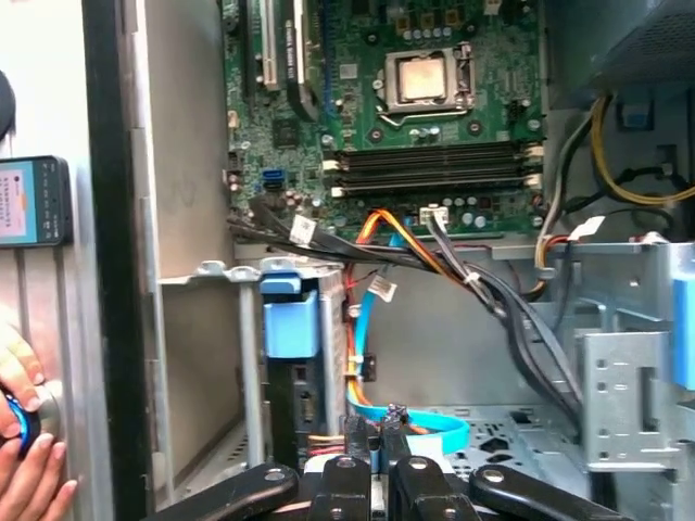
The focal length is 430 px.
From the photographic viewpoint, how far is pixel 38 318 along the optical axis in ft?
1.286

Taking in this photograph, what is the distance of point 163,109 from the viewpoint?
26.0 cm

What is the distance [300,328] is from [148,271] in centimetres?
7.5

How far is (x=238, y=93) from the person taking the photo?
1.130 ft

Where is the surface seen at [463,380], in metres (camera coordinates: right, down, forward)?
(0.095, 0.095, 0.353)

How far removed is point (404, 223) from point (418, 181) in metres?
0.035

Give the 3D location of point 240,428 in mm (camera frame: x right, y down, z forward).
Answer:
(-77, 117, 308)

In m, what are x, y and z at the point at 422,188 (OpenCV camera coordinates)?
(0.055, -0.056, 0.314)

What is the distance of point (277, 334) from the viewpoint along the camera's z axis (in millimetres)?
204

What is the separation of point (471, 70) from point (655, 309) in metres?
0.217

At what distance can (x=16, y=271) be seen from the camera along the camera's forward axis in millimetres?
393

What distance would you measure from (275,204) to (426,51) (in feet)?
0.535

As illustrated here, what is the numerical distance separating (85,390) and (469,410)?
34.4 cm

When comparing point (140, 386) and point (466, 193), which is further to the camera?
point (466, 193)

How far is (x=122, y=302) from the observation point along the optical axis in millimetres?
194

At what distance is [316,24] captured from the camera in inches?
11.61

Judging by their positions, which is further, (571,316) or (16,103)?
(16,103)

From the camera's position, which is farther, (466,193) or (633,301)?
(466,193)

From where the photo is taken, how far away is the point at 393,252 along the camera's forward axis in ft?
0.952

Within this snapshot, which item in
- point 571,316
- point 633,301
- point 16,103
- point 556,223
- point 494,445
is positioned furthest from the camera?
point 16,103

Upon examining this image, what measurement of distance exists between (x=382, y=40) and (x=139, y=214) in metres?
0.236

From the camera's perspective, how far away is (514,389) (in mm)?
349

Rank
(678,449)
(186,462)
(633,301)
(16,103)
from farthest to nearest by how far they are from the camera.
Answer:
(16,103), (186,462), (633,301), (678,449)
